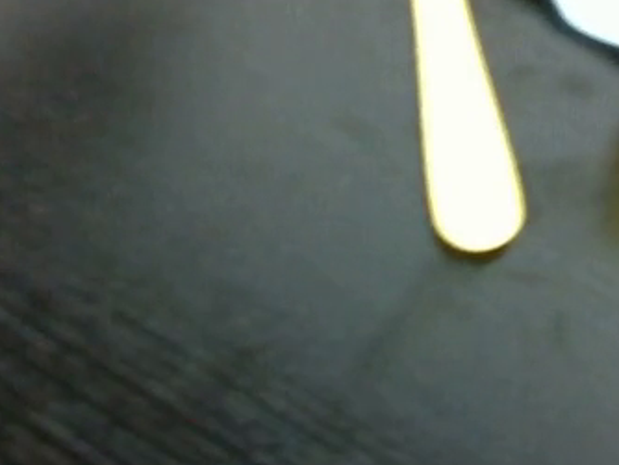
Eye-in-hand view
### From the camera, how far is the knife at pixel (x=449, y=104)? A rough figure will do.
approximately 32 cm

### Where along the depth axis is the spot at pixel (x=193, y=458), counting from the camera? A rough figure will do.
approximately 27 cm

### Find the distance between the knife at pixel (x=449, y=104) and the spot at pixel (x=321, y=95). A rough figure will do.
approximately 4 cm

### distance from camera to the spot at pixel (x=143, y=69)? A rough figure will do.
approximately 32 cm

### How far does the camera sit from the spot at pixel (x=429, y=334)? A rough figure will do.
approximately 29 cm

### how far away is the spot at pixel (x=110, y=195) from the camera in this shot
A rough figure will do.
approximately 30 cm

### distance camera the spot at pixel (x=440, y=223)
A rough figure will do.
approximately 30 cm

### How far is the spot at pixel (x=110, y=195) to the spot at pixel (x=58, y=377)? A rough figure will do.
approximately 5 cm

